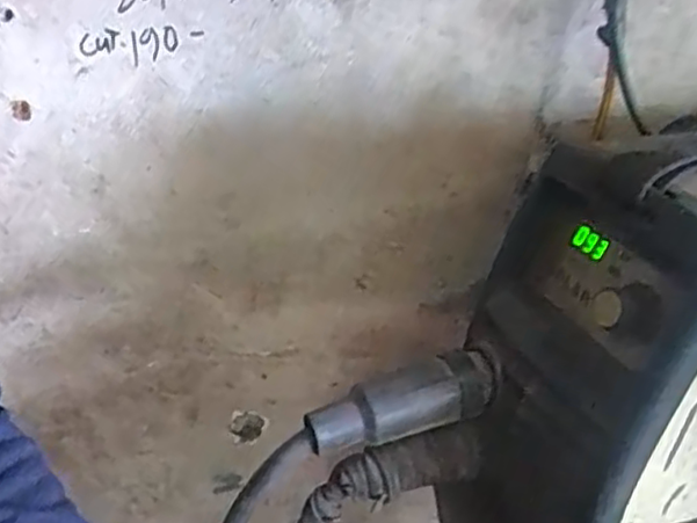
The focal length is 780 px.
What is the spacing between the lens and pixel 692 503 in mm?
394

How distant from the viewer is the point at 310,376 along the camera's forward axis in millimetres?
676

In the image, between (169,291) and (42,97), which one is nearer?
(42,97)

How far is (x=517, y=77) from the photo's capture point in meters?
0.57

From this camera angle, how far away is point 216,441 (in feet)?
2.36

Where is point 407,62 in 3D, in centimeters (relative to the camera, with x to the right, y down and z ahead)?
(4.3, -14.4, 56.3)

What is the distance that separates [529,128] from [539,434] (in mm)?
258

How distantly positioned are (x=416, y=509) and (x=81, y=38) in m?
0.52

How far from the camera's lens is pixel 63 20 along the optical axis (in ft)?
1.74

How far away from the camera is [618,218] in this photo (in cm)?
37.4

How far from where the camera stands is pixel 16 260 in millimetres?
625

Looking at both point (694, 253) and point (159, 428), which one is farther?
point (159, 428)

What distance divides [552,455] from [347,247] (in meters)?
0.27

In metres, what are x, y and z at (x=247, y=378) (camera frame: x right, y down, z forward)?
(-0.089, 0.103, 0.683)

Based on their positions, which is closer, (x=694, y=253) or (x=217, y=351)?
(x=694, y=253)

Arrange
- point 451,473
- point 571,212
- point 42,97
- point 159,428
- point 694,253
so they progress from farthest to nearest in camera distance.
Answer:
point 159,428, point 42,97, point 451,473, point 571,212, point 694,253

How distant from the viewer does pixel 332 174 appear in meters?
0.59

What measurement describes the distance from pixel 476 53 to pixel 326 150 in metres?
0.13

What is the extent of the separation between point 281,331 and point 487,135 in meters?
0.23

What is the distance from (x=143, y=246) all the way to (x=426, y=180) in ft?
0.75

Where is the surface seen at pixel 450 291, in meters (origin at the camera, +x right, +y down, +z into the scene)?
(0.084, 0.025, 0.640)

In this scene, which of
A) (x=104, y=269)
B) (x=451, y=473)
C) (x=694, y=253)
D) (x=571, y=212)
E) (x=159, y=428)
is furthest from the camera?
(x=159, y=428)

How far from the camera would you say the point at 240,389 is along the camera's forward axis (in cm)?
69.0
